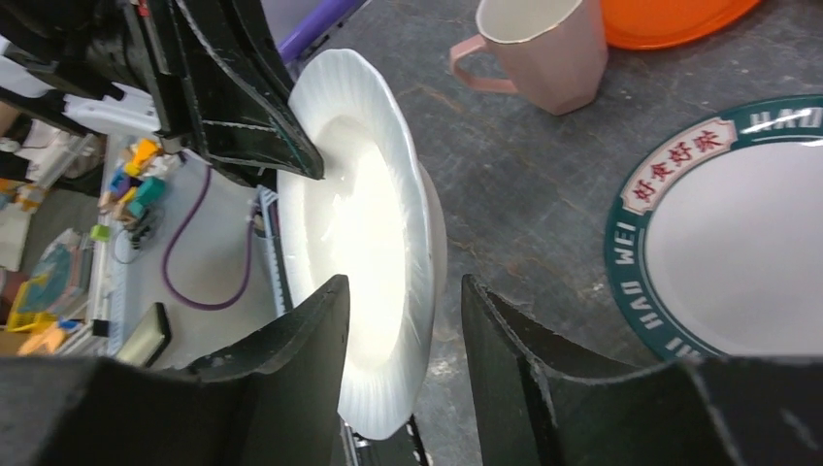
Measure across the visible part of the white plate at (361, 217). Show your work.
Physical size ≈ 16.2 cm
Opposite edges: (340, 50), (387, 437)
Size in the image = sqrt((387 - 340)^2 + (437 - 50)^2) = 390 px
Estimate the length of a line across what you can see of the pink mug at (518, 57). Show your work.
Physical size ≈ 12.4 cm
Opposite edges: (449, 57), (607, 57)
Size in the image = 607 - 449 = 158 px
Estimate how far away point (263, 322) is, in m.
0.500
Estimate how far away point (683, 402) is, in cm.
3.4
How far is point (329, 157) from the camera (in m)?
0.236
